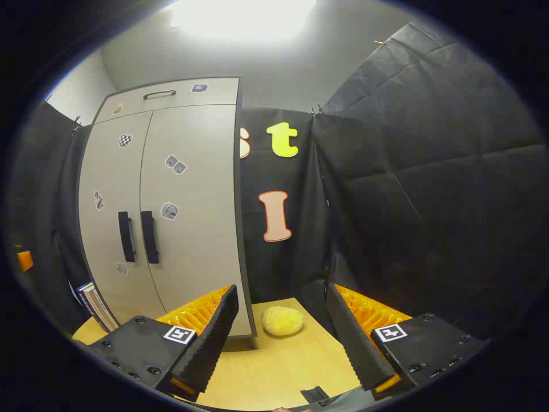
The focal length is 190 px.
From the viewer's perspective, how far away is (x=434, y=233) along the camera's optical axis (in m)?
0.416

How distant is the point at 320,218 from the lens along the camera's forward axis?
3.368 ft

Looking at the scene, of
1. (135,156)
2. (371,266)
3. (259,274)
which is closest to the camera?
(135,156)

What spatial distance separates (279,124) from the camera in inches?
41.35

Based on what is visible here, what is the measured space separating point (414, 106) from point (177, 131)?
75.6cm

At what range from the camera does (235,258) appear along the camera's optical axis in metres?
0.429

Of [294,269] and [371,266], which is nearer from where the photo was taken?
[371,266]

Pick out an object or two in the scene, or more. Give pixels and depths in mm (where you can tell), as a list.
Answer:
- table [281, 372]
- cabinet [166, 194]: 396 mm

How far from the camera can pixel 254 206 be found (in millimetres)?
983

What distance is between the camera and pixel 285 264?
101.6 cm

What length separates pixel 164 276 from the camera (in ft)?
1.254

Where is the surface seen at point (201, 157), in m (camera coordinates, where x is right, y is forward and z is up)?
(-0.183, 0.419, 0.139)

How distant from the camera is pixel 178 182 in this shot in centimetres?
40.4

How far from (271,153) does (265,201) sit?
0.322m

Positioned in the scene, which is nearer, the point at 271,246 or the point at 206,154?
the point at 206,154

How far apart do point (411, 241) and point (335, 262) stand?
50.2 centimetres

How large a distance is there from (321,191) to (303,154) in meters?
0.286

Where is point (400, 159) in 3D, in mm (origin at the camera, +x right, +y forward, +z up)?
(447, 526, 194)
